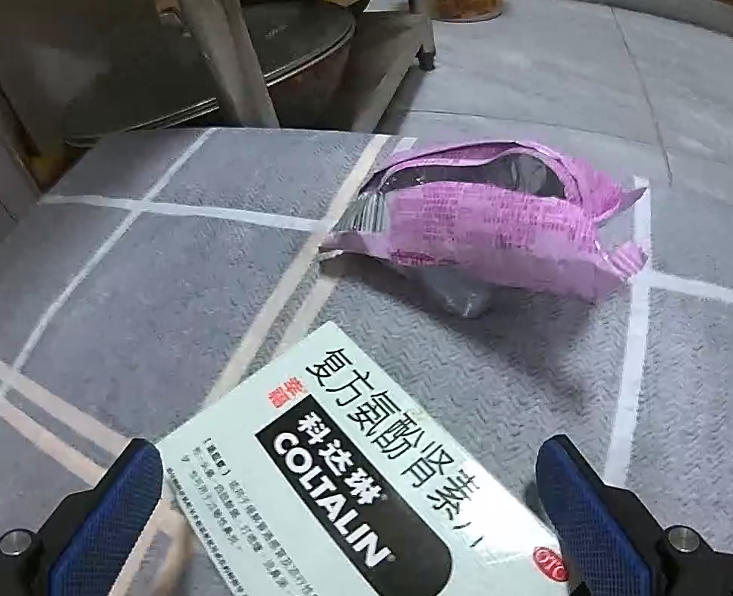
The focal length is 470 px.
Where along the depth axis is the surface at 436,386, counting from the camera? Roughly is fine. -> 0.15 m.
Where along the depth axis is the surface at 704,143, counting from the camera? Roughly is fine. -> 0.56 m.
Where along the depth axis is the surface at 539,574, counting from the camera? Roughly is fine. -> 0.10 m.
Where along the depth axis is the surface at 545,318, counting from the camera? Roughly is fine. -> 0.15 m.
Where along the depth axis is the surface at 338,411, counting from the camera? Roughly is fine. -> 0.14 m.
